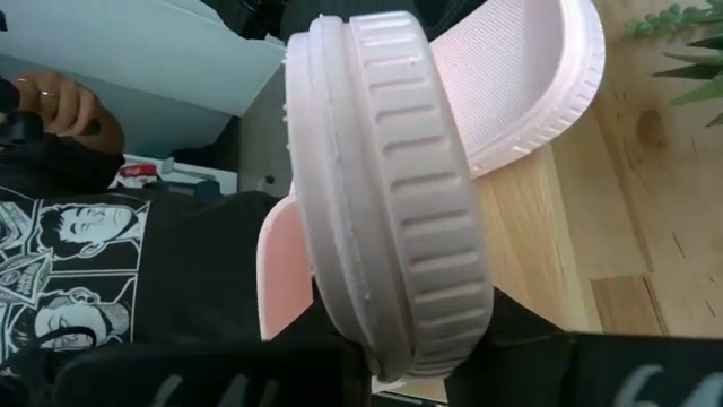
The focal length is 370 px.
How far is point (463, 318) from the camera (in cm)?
6.4
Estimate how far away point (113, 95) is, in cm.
337.8
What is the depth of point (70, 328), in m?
0.52
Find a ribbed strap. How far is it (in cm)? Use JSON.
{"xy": [394, 193], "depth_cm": 6.3}
